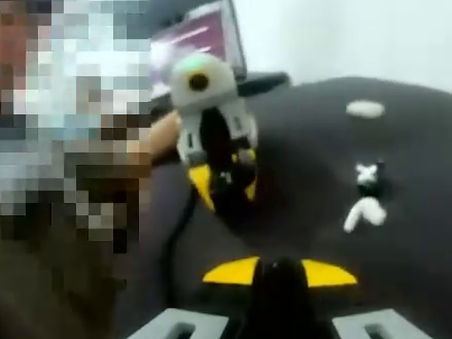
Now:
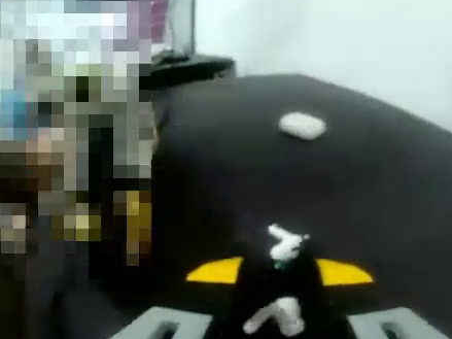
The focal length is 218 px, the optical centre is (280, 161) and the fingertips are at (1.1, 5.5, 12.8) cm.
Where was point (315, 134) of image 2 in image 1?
[377, 114]
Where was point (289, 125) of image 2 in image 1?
[354, 110]
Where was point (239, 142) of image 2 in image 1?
[317, 125]
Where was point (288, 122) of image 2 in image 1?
[353, 108]
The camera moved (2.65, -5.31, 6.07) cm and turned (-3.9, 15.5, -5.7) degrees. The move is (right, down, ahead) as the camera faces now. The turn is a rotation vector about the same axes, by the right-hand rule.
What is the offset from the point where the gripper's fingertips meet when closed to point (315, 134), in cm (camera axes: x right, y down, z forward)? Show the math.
In image 1: (377, 114)
Lens distortion: too large to triangulate
Depth ≈ 28.8 cm
Right of the camera ≈ 4.7 cm
Down from the camera ≈ -3.7 cm
From the fingertips = (right, down, depth) - fingertips = (4.7, -3.7, 28.8) - (1.1, 5.5, 12.8) = (3.6, -9.2, 16.0) cm
If I closed now, would that point be between the fingertips? no
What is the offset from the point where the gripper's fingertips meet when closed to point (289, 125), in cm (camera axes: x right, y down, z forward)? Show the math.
In image 1: (354, 110)
Lens distortion: too large to triangulate
Depth ≈ 29.8 cm
Right of the camera ≈ 1.3 cm
Down from the camera ≈ -5.1 cm
From the fingertips = (right, down, depth) - fingertips = (1.3, -5.1, 29.8) - (1.1, 5.5, 12.8) = (0.2, -10.6, 17.0) cm
If I closed now, would that point be between the fingertips? no
